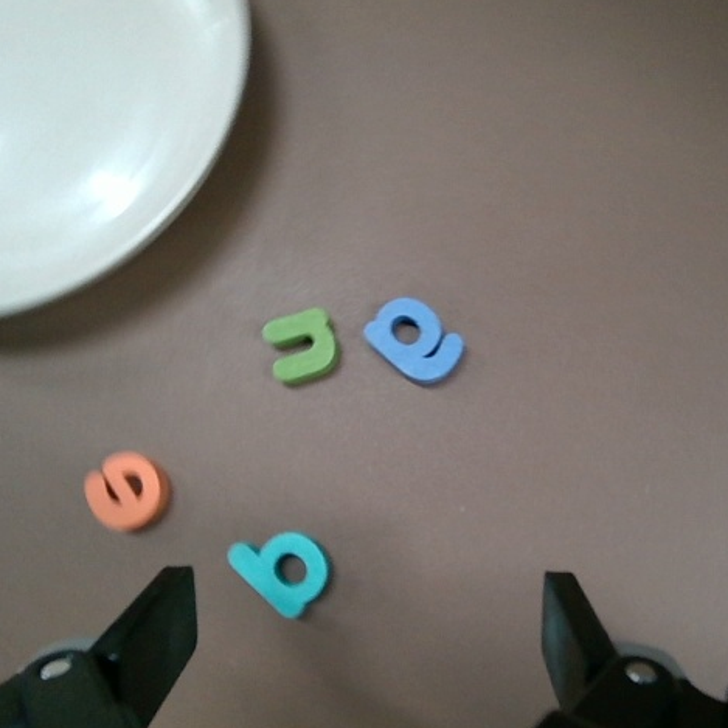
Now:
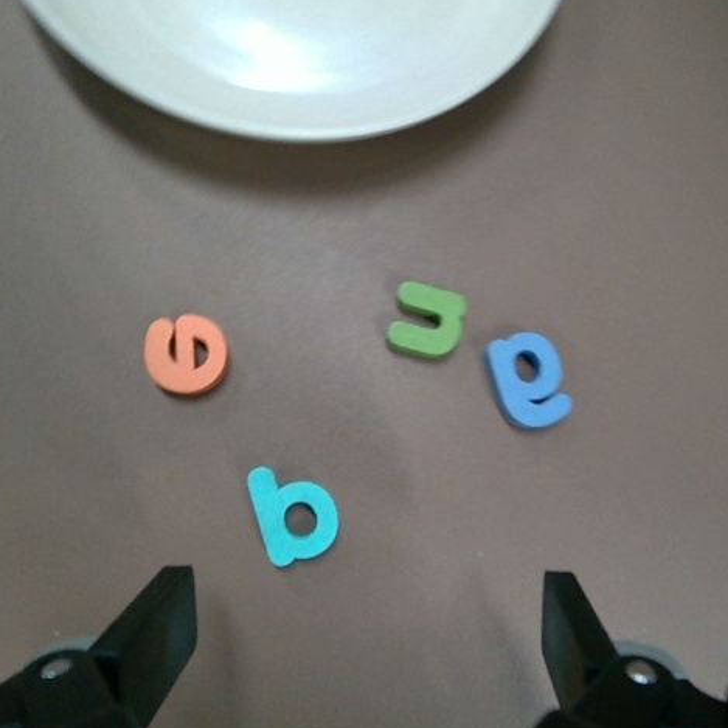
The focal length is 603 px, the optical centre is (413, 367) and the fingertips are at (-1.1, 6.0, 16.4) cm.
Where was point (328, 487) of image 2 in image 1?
[298, 529]
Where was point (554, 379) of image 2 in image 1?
[435, 326]
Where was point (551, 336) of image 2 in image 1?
[413, 292]
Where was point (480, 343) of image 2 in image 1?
[359, 334]
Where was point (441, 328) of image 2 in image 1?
[316, 343]
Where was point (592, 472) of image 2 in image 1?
[518, 381]
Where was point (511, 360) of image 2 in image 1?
[389, 334]
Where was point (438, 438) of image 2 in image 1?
[370, 434]
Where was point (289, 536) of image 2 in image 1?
[289, 588]
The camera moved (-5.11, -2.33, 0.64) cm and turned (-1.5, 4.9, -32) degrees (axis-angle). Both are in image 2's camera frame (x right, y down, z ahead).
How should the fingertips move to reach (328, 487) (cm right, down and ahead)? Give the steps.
Match in image 1: (298, 529)
Lens distortion: small
Without the rotation = (298, 529) rotated by (1.5, -4.9, 32) degrees = (181, 416)
Disparity in x = 181 - 328 = -147 px
Pixels from centre = 181 - 413 = -232 px
Depth = (focal length * move right - pixels from centre * move ahead) / disparity = (603 * (-5.11) - (-232) * 0.64) / (-147) = (-3081.33 - (-148.48)) / (-147) = -2932.85 / (-147) = 20.0 cm
Right of the camera = (x - centre x) * depth / focal length = (328 - 413) * 20.0 / 603 = -2.8 cm
Down from the camera = (y - centre y) * depth / focal length = (487 - 367) * 20.0 / 603 = 4.0 cm
From the fingertips = (right, down, depth) - fingertips = (-2.8, 4.0, 20.0) - (-1.1, 6.0, 16.4) = (-1.7, -2.0, 3.6) cm
Between the fingers? no
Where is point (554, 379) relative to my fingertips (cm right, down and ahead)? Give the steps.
Match in image 1: (435, 326)
Lens distortion: small
Without the rotation = (435, 326) rotated by (1.5, -4.9, 32) degrees = (409, 315)
Disparity in x = 409 - 554 = -145 px
Pixels from centre = 409 - 413 = -4 px
Depth = (focal length * move right - pixels from centre * move ahead) / disparity = (603 * (-5.11) - (-4) * 0.64) / (-145) = (-3081.33 - (-2.56)) / (-145) = -3078.77 / (-145) = 21.2 cm
Right of the camera = (x - centre x) * depth / focal length = (554 - 413) * 21.2 / 603 = 5.0 cm
Down from the camera = (y - centre y) * depth / focal length = (379 - 367) * 21.2 / 603 = 0.4 cm
From the fingertips = (right, down, depth) - fingertips = (5.0, 0.4, 21.2) - (-1.1, 6.0, 16.4) = (6.1, -5.6, 4.8) cm
Between the fingers? no
